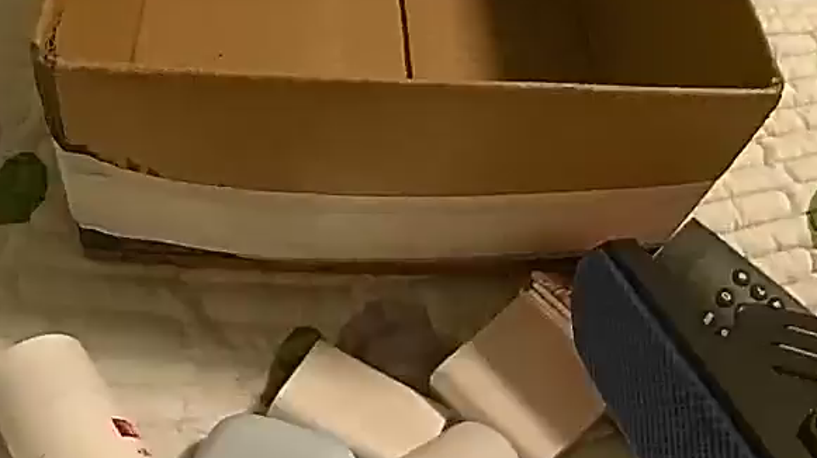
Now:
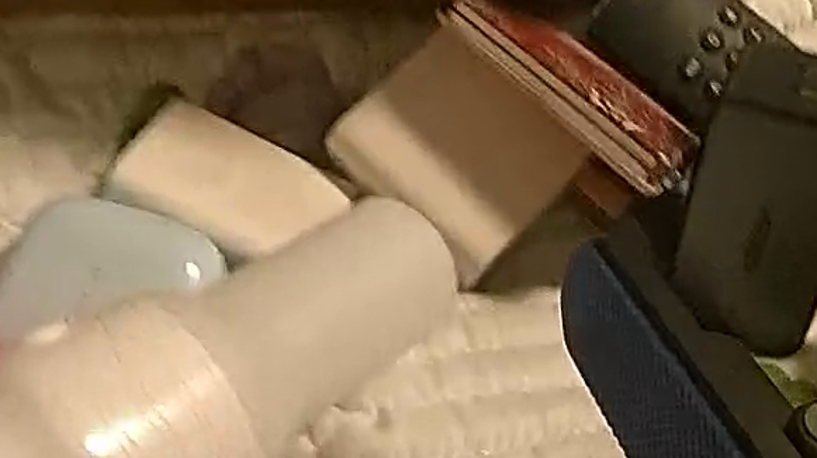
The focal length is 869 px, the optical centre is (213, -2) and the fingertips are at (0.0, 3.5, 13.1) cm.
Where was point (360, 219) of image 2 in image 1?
[456, 437]
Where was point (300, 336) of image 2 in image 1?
out of view
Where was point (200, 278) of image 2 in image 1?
out of view
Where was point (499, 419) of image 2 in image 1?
out of view
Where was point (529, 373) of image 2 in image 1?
out of view
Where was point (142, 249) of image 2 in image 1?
[300, 454]
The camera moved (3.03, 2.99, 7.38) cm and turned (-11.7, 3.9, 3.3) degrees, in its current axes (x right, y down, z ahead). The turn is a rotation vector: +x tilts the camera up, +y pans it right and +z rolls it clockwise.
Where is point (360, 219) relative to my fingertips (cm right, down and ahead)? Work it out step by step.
Match in image 1: (456, 437)
Lens distortion: too large to triangulate
Estimated depth ≈ 16.6 cm
Right of the camera ≈ 2.9 cm
Down from the camera ≈ 4.4 cm
Offset = (right, down, depth) − fingertips = (2.9, 4.4, 16.6) − (0.0, 3.5, 13.1) = (2.9, 0.9, 3.5) cm
Would the fingertips close on that exact spot? no
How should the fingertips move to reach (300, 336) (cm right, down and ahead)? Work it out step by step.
Match in image 1: out of view, so can't triangulate
Estimated depth ≈ 13.9 cm
Right of the camera ≈ 1.5 cm
Down from the camera ≈ 5.7 cm
Offset = (right, down, depth) − fingertips = (1.5, 5.7, 13.9) − (0.0, 3.5, 13.1) = (1.5, 2.2, 0.8) cm
Would the fingertips close on that exact spot? no
